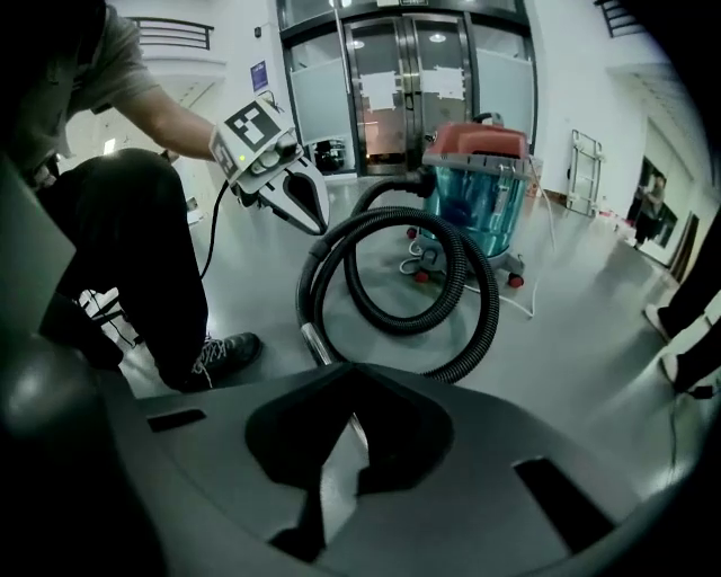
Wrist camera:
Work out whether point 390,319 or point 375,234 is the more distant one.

Out of point 390,319 and point 375,234, the one further from the camera is point 375,234.

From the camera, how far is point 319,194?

Point 319,194 is at a depth of 230 mm.

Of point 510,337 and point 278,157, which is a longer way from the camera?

When point 510,337 and point 278,157 are compared by camera distance, the farther is point 510,337.

